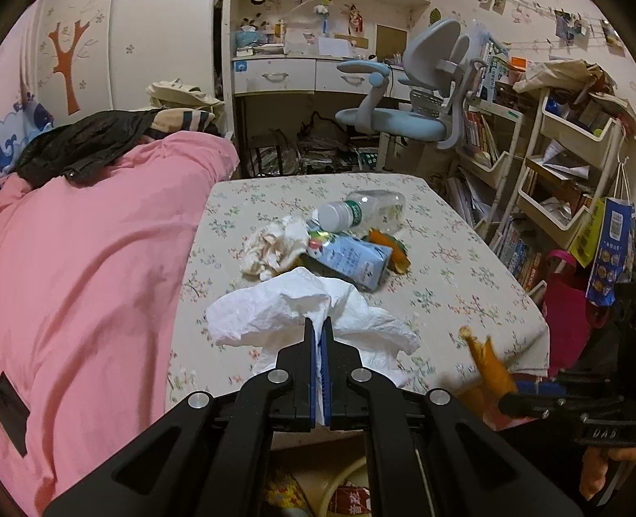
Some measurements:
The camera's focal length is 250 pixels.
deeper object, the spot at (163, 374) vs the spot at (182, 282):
the spot at (182, 282)
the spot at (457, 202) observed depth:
1.008m
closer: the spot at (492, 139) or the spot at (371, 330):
the spot at (371, 330)
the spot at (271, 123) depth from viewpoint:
1.603m
